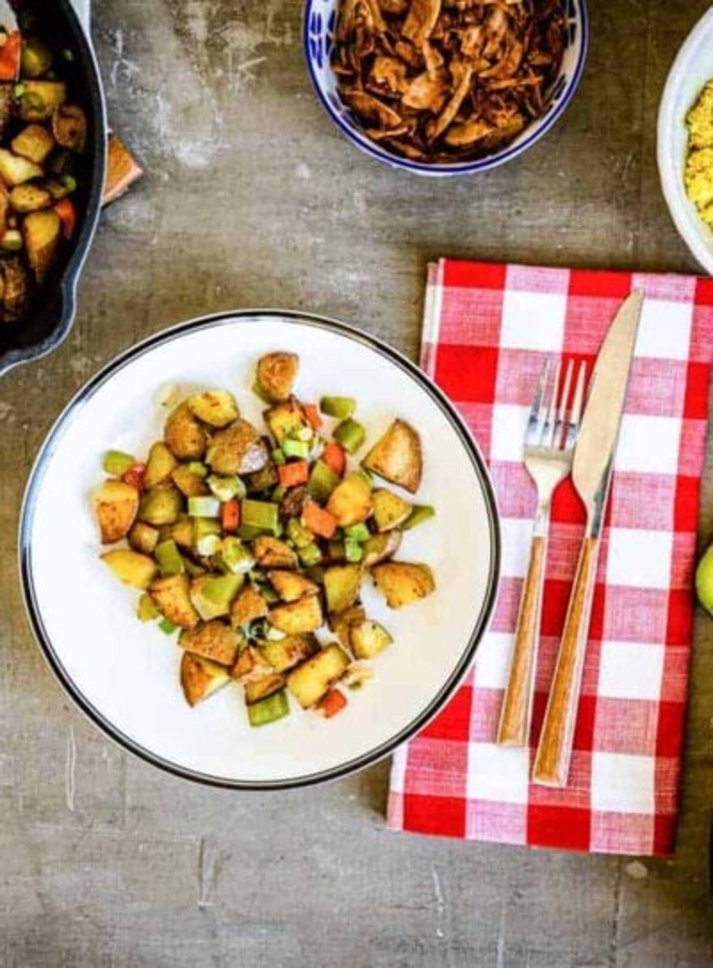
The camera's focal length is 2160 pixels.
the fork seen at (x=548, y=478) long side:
18cm.
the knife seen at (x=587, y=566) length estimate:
23cm.
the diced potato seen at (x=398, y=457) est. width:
3cm.
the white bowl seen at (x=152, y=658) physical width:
22cm.
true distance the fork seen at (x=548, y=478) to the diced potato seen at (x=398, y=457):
7cm.
